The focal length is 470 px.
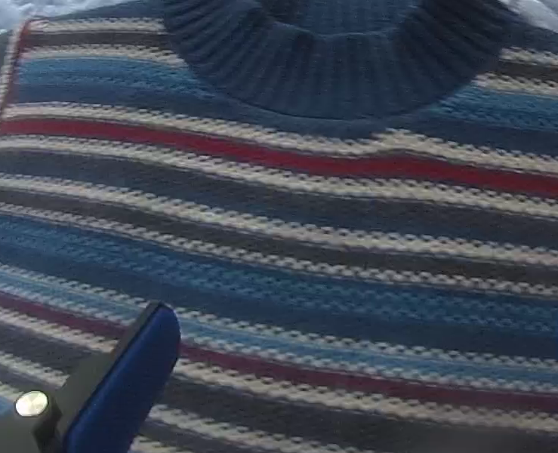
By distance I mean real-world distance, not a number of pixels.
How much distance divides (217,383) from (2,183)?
0.561ft

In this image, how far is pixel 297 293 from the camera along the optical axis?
0.198m

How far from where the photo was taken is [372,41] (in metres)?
0.215

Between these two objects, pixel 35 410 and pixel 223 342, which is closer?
pixel 35 410

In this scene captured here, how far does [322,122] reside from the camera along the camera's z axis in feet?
0.705

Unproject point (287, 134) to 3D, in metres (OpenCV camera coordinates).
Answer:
(0.004, -0.044, 0.218)

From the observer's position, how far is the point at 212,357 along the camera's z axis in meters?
0.194

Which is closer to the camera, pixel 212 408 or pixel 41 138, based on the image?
pixel 212 408

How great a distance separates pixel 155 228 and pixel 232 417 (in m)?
0.094

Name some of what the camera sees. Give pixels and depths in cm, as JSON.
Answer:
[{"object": "small striped knit sweater", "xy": [340, 229], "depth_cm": 20.2}]

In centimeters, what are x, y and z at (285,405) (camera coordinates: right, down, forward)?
(0.0, 7.4, 18.2)

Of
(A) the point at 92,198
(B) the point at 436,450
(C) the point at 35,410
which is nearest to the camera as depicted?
(C) the point at 35,410

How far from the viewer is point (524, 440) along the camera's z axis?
16.1 centimetres

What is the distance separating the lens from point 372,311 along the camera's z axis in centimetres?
19.0

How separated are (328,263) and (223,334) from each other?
0.056 m

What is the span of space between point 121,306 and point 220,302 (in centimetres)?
5.0

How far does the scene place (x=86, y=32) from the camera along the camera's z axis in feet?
0.825

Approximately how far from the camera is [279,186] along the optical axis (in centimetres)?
21.2
